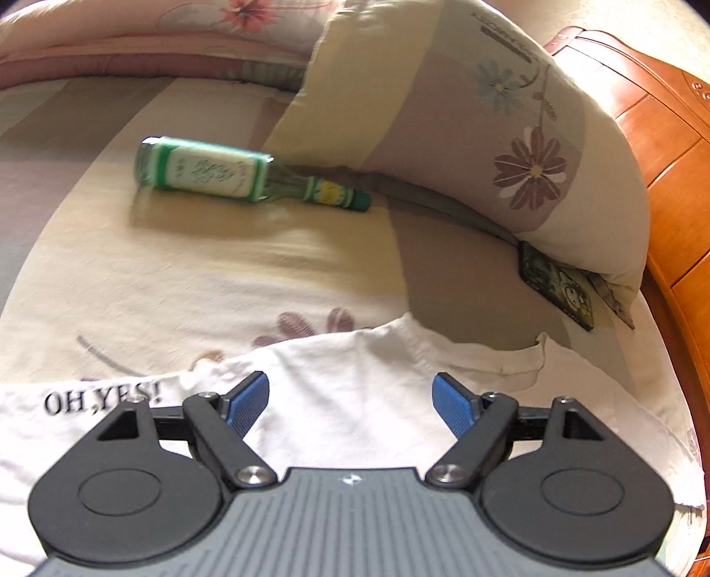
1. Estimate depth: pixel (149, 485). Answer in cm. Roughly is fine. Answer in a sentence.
From the lens, pixel (149, 485) is about 5 centimeters away.
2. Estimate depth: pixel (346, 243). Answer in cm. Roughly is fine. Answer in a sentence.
From the lens, pixel (346, 243) is about 31 centimeters away.
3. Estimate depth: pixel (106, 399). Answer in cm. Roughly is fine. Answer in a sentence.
From the lens, pixel (106, 399) is about 16 centimeters away.
